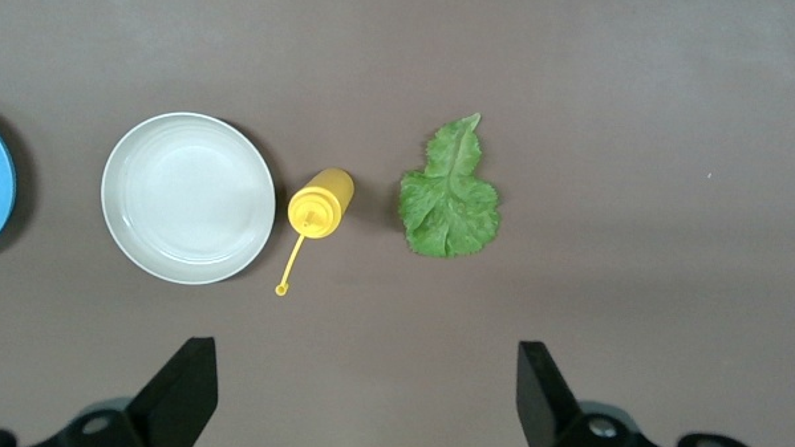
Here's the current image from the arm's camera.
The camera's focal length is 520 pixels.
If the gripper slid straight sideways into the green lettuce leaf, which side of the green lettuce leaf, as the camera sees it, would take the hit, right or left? left
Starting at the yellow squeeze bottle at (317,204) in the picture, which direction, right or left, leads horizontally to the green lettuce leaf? right
